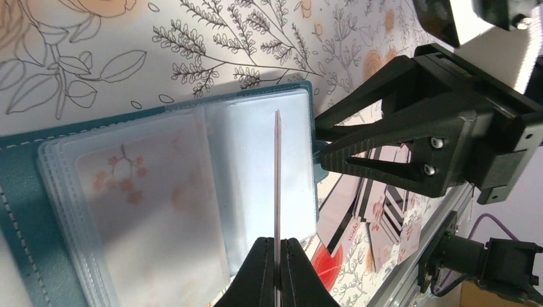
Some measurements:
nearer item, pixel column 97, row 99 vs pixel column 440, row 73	pixel column 97, row 99
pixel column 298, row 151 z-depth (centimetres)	16.5
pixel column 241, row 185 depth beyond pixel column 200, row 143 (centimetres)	2.5
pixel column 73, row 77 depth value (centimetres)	9.7
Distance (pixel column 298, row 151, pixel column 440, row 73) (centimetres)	9.6
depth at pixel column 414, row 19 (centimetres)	30.3
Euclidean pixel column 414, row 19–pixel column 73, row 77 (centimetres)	33.0
